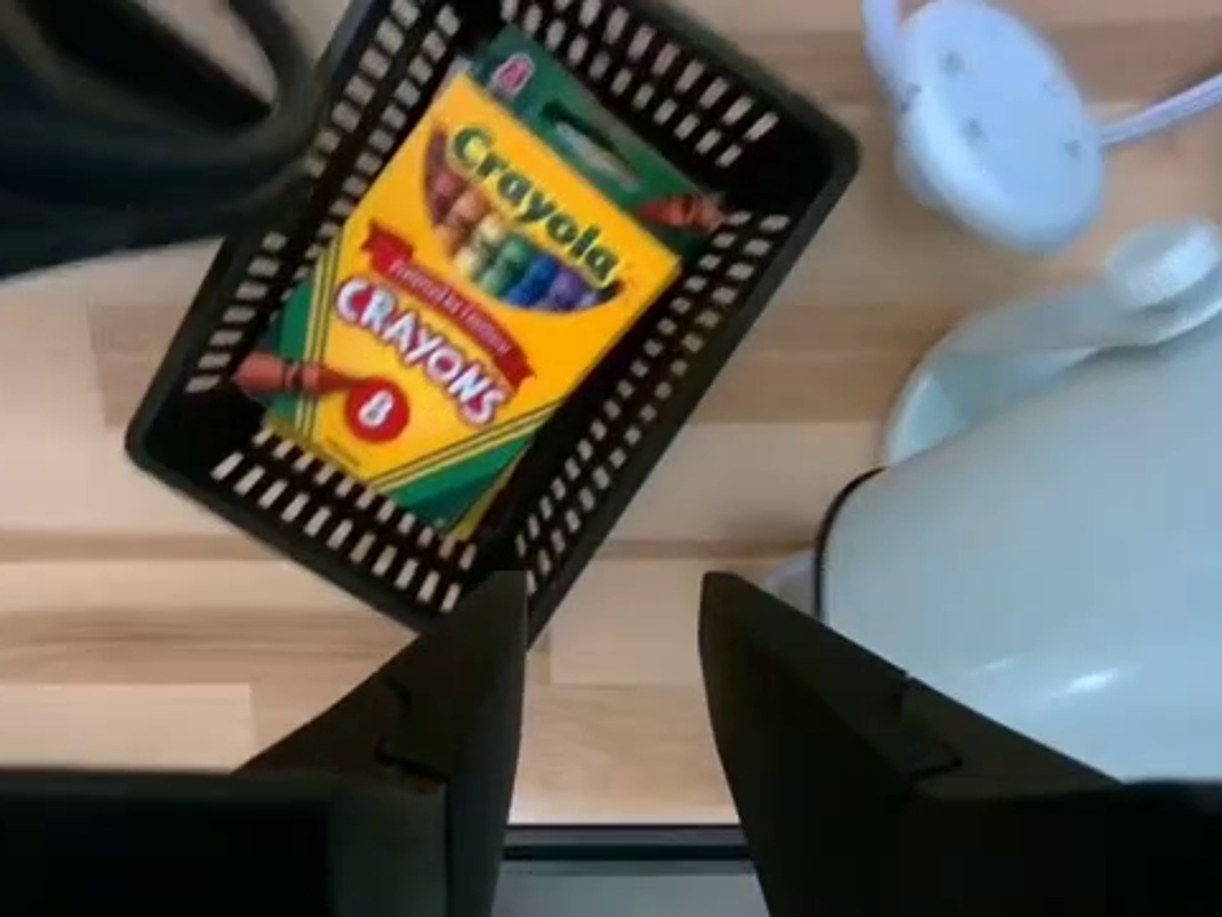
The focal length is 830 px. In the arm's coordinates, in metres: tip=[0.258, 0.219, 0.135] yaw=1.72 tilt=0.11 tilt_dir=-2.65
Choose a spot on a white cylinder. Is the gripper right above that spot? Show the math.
White cylinder: at (978, 115)
Going straight down, the gripper lands at: (593, 430)
Offset right in the picture ≈ 0.091 m
Offset up in the picture ≈ 0.077 m
Picture right, in the arm's axes = (cos(yaw), sin(yaw)) = (cos(1.72), sin(1.72)) = (-0.149, 0.989)
Picture up, in the arm's axes = (-sin(yaw), cos(yaw)) = (-0.989, -0.149)
Move = offset right × picture right + offset up × picture up = 0.091 × (-0.149, 0.989) + 0.077 × (-0.989, -0.149) = (-0.090, 0.079) m
Goal = tip + move = (0.258, 0.219) + (-0.090, 0.079) = (0.168, 0.298) m
Length of the move = √((-0.090)² + 0.079²) = 0.120 m
Lined up (within 0.02 m)? 0.120 ≥ 0.02, so no
